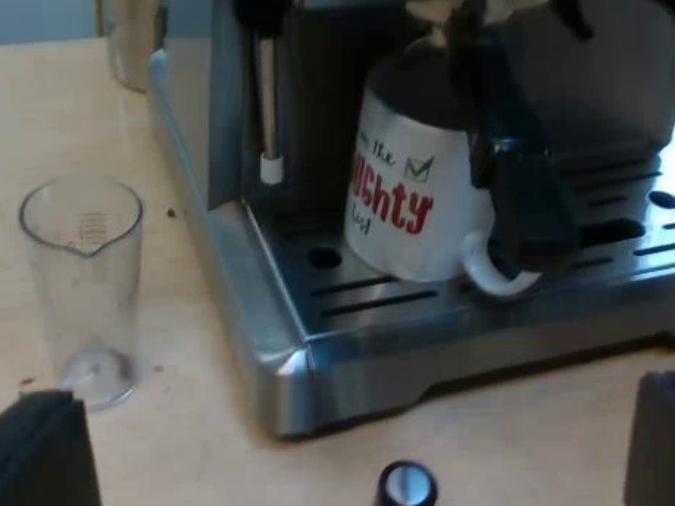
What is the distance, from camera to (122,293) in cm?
41.2

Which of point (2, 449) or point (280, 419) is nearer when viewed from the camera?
point (2, 449)

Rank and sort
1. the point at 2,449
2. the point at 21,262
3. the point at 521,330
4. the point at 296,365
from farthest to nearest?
the point at 21,262
the point at 521,330
the point at 296,365
the point at 2,449

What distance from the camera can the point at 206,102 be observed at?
0.475 metres

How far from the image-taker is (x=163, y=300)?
51.8 cm

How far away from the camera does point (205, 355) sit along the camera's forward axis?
49.0 centimetres

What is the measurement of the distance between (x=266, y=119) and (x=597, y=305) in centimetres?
20.2

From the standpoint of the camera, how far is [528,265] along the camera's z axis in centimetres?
29.2

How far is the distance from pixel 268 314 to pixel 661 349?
0.245 m

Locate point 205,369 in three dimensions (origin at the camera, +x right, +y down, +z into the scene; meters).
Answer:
(-0.072, 0.063, 0.483)

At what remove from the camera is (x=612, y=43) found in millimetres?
527

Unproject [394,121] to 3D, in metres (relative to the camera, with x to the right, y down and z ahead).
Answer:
(0.027, -0.062, 0.415)

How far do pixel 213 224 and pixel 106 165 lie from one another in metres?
0.148

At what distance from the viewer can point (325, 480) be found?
1.443 ft

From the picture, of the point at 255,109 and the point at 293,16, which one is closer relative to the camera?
the point at 293,16

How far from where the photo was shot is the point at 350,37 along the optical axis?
455mm

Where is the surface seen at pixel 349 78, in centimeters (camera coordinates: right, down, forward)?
(0.6, -9.2, 47.2)

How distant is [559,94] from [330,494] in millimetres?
275

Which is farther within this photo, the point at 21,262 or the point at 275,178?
the point at 21,262

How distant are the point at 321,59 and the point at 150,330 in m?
0.177

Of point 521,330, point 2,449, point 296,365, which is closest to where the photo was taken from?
point 2,449

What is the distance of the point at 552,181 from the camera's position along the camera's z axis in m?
0.310

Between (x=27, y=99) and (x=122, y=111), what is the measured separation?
6.9 cm
